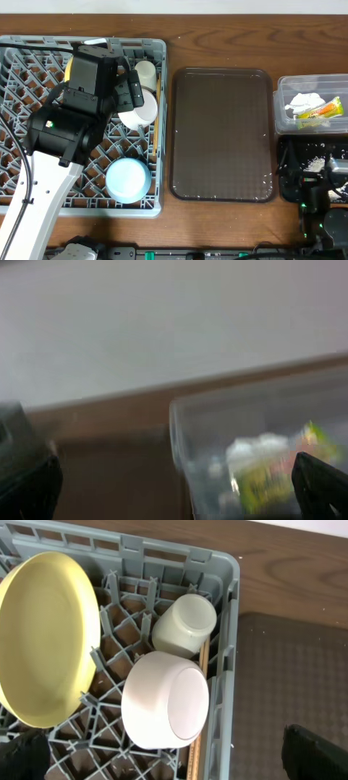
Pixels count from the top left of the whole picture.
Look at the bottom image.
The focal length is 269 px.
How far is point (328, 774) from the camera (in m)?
0.070
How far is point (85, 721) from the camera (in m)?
0.363
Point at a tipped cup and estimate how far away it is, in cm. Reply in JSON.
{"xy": [165, 699], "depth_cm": 27.1}
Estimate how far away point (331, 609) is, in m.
0.468
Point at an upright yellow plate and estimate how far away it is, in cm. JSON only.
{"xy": [42, 638], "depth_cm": 29.2}
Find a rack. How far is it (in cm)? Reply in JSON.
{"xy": [228, 588], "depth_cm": 36.3}
